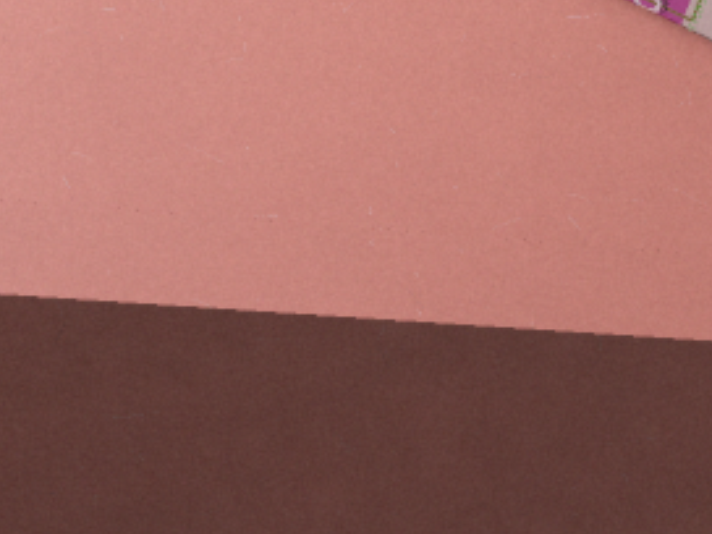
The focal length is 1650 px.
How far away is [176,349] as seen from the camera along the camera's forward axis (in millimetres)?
224

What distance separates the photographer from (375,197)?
24.1cm

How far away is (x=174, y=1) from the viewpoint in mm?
267

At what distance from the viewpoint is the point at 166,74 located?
0.253 m

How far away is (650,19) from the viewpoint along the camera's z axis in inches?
11.33

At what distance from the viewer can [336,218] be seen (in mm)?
237

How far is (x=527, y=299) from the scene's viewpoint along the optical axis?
23.1 centimetres
